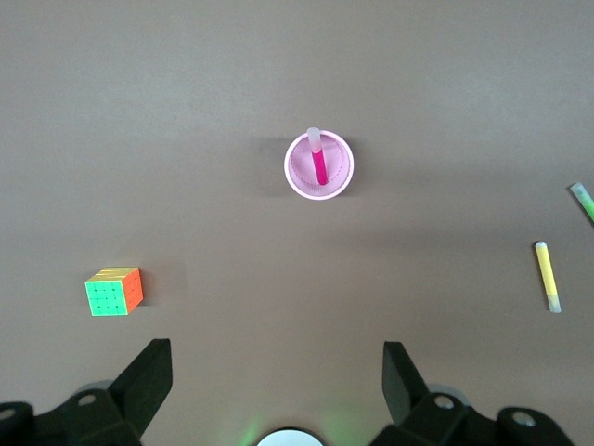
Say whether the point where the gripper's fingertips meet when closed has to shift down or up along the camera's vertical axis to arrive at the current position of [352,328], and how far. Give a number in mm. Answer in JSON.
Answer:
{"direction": "down", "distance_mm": 115}

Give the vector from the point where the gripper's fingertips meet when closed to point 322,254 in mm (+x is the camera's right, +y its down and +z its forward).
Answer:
(48, -18, 430)

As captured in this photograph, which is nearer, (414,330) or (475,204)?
(475,204)

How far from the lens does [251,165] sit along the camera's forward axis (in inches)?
22.04

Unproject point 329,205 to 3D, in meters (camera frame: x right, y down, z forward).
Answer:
(0.048, -0.034, 0.573)

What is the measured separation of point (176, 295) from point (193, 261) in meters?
0.072

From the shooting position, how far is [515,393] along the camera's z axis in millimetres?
653

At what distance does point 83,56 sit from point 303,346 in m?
0.577

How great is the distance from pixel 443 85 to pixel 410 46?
0.241ft

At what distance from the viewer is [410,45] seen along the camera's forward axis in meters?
0.510

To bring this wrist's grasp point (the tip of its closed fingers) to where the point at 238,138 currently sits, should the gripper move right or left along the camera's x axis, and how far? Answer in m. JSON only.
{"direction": "left", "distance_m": 0.084}

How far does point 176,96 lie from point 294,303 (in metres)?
0.380

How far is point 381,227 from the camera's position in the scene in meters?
0.580

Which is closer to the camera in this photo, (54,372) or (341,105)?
(341,105)

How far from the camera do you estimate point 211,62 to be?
523mm

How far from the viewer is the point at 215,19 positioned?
0.508 metres

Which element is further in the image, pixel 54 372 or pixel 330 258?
pixel 54 372

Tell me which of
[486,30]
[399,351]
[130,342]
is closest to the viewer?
[399,351]

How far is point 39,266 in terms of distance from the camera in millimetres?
609

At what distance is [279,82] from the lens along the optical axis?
52.7cm

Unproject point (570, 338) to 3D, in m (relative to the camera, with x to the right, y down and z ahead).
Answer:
(0.473, 0.195, 0.623)

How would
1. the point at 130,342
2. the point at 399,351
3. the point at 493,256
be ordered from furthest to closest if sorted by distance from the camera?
the point at 130,342, the point at 493,256, the point at 399,351

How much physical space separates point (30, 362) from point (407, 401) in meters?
0.783

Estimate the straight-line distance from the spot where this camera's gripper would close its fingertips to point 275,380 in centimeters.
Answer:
54.1

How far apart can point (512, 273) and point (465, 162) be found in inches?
8.22

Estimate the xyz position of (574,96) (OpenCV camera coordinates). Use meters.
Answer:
(0.402, -0.192, 0.523)

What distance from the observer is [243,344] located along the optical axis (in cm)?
64.0
